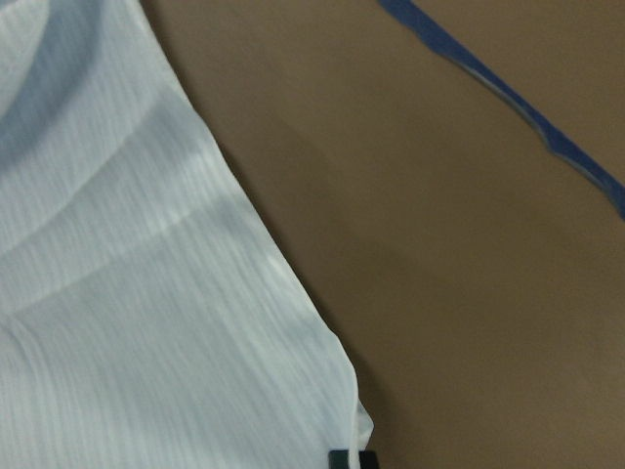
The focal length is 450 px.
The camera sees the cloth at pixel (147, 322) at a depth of twenty-one centimetres.
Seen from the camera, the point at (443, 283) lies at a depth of nineteen centimetres.
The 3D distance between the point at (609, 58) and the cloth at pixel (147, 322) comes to twenty-three centimetres.
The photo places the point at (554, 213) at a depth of nineteen centimetres.
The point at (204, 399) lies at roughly twenty centimetres from the camera.
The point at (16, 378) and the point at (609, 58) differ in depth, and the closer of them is the point at (609, 58).
